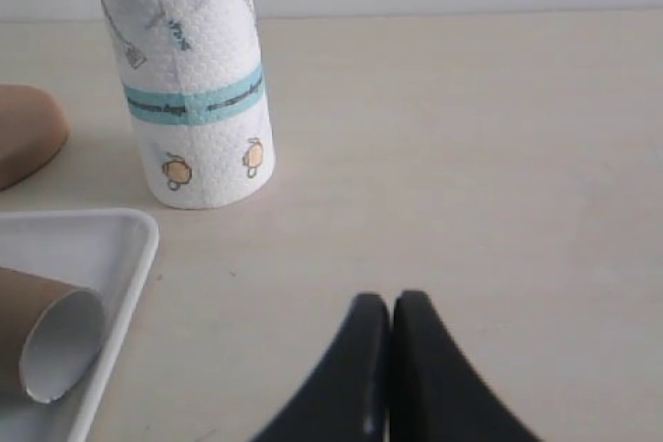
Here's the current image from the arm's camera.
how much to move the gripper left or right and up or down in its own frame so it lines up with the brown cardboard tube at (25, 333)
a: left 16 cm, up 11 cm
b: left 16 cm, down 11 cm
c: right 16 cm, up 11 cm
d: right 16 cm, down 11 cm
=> b
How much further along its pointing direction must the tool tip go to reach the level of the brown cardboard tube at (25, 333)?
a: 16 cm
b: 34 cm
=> a
